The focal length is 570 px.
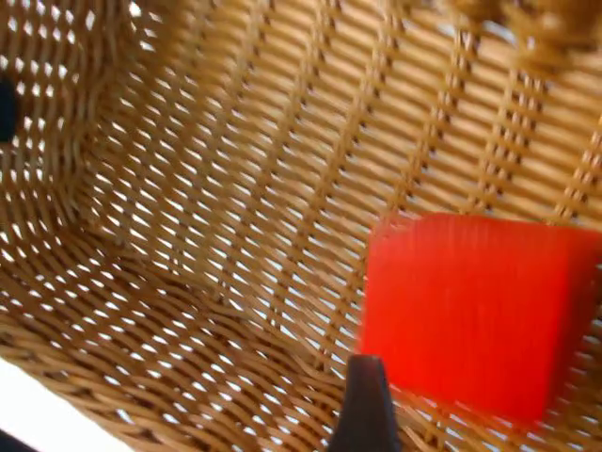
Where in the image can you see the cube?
(470, 311)

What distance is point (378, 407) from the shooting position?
9.6 centimetres

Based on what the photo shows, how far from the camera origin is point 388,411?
0.314ft
